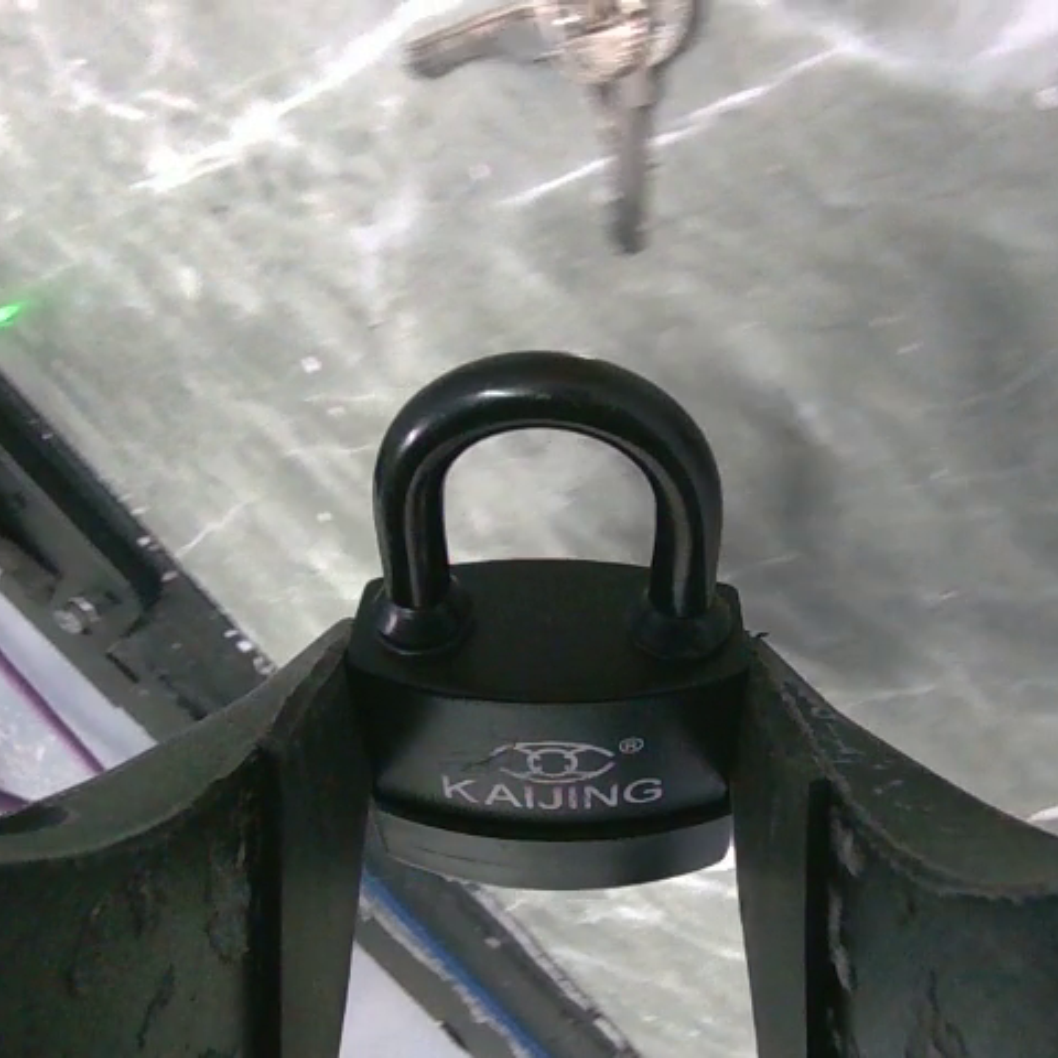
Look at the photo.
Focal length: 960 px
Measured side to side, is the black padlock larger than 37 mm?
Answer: Yes.
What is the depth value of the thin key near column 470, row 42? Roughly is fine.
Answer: 139 mm or so.
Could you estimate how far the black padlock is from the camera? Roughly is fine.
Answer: The camera is 125 mm from the black padlock.
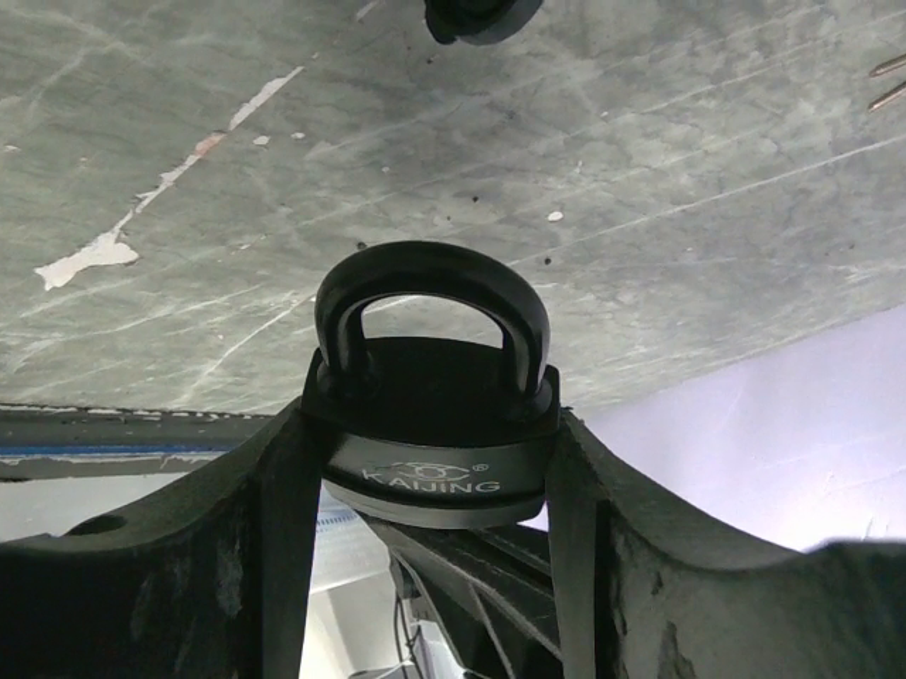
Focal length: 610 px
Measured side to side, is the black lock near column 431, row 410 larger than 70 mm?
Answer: No.
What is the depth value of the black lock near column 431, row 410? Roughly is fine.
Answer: 130 mm or so.
